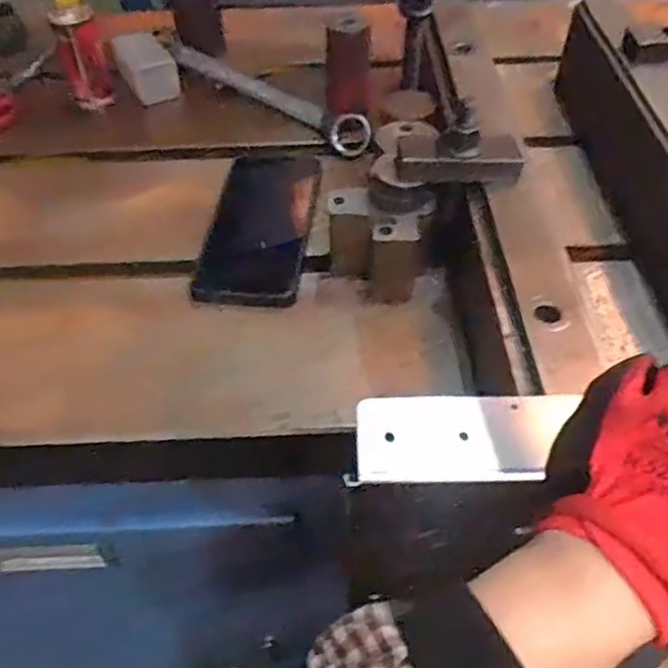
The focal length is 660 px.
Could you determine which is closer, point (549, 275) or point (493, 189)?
point (549, 275)

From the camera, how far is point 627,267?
0.495 meters

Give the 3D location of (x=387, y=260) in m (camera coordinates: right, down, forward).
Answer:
(0.038, -0.052, 0.466)

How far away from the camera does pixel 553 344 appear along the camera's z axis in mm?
351

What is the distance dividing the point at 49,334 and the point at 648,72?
1.621ft

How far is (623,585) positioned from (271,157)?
44.5cm

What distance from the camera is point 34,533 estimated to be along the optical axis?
48.9 cm

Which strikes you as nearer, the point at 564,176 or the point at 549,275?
the point at 549,275

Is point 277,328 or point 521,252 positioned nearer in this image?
point 521,252

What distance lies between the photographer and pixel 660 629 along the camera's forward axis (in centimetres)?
24.2

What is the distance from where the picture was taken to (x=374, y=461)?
0.999ft

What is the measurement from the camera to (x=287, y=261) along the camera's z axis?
50.9cm

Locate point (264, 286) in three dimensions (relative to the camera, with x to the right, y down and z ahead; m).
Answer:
(-0.052, -0.036, 0.491)

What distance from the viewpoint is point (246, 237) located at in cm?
52.0

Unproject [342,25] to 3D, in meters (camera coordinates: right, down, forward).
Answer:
(0.007, -0.267, 0.570)

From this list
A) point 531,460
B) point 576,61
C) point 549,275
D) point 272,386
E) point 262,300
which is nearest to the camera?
point 531,460

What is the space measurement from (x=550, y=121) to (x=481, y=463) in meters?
0.441

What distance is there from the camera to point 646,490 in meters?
0.262

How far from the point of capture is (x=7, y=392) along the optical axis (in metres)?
0.429

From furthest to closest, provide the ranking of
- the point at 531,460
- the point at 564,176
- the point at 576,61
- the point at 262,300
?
the point at 576,61 → the point at 564,176 → the point at 262,300 → the point at 531,460

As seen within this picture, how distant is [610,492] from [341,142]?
1.364 feet

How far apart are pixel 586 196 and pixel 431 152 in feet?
0.631

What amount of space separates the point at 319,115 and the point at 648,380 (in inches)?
16.39
